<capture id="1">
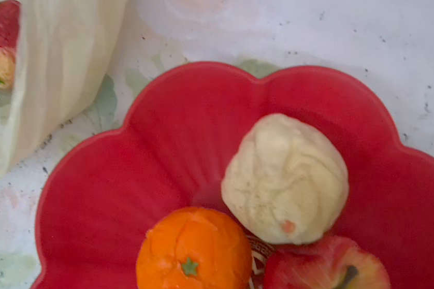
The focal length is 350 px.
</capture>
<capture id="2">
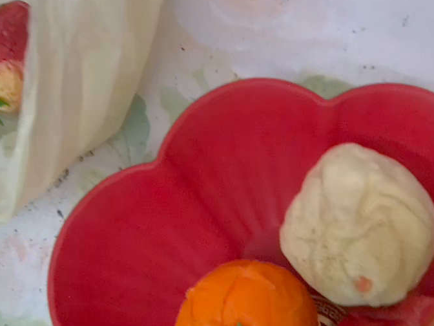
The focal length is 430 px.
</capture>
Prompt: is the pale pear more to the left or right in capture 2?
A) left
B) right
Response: B) right

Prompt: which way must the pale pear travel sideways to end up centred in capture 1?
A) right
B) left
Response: B) left

